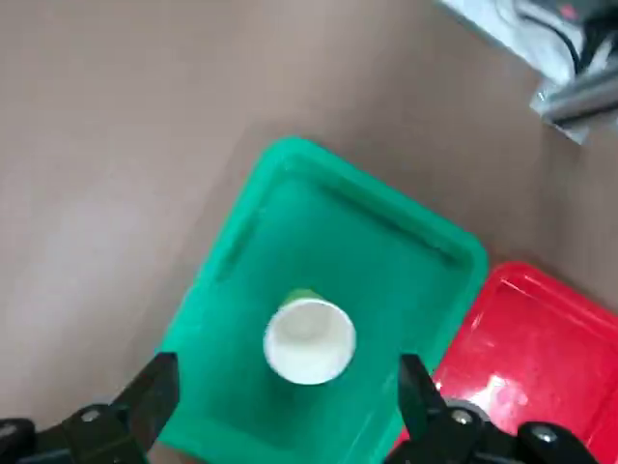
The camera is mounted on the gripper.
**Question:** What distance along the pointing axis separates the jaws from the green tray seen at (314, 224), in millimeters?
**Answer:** 257 mm in the pointing direction.

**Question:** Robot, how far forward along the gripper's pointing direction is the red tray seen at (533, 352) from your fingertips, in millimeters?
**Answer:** The red tray seen at (533, 352) is 272 mm ahead.

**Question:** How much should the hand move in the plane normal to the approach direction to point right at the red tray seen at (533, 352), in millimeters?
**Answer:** Aligning the claw with the red tray seen at (533, 352) in the tool frame takes 265 mm to the right and 119 mm down.

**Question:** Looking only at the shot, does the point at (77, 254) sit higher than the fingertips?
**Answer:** Yes.

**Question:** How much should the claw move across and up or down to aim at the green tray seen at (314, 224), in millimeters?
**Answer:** The offset is 8 mm to the right and 32 mm up.

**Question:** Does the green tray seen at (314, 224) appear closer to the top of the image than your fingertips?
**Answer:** Yes.

